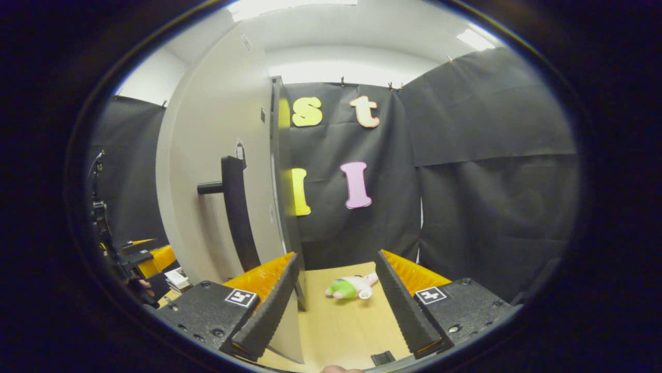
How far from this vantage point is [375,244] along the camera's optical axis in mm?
974

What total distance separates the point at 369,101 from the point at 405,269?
4.494ft

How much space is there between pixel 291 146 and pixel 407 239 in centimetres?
104.3

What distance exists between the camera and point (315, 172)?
977 millimetres

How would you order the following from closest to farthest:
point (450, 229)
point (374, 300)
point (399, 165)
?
point (374, 300) → point (450, 229) → point (399, 165)

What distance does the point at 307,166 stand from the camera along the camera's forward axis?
3.209ft

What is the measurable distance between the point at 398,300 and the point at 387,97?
1.521m

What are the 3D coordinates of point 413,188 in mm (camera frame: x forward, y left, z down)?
(1049, -563, -13)

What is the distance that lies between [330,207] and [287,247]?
1.771 ft

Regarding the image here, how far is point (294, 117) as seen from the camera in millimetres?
1057

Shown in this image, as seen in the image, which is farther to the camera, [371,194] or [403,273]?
[371,194]

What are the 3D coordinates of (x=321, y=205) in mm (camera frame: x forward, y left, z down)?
(950, 58, 101)

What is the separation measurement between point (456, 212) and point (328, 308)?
836mm

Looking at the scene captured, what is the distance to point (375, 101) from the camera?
1142 millimetres

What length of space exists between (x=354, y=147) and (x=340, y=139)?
0.114 m

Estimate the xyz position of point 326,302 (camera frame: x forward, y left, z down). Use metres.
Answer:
(0.512, 0.023, 0.499)

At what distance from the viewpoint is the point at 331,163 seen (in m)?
1.002

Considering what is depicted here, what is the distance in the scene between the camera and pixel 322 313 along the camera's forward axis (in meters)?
0.443

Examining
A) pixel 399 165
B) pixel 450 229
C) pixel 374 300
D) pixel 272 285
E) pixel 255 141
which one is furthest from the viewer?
pixel 399 165

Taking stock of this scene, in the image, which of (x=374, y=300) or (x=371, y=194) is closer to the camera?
(x=374, y=300)

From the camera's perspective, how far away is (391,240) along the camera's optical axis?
3.253ft

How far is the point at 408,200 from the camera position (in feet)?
3.392

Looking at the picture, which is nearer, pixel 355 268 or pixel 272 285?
pixel 272 285
